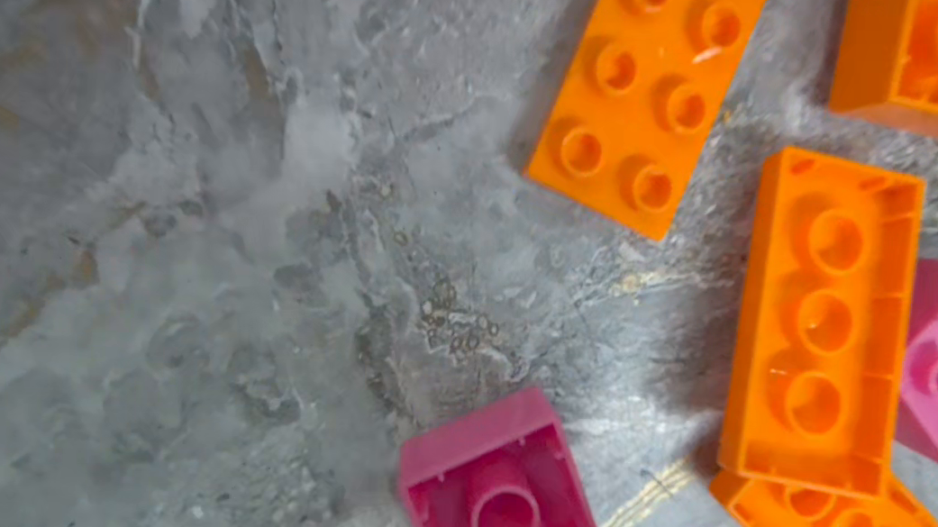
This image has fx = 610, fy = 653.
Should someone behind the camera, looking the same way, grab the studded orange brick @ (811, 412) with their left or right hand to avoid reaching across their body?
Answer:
right
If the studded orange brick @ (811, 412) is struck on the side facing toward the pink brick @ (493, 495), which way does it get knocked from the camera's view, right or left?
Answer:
right
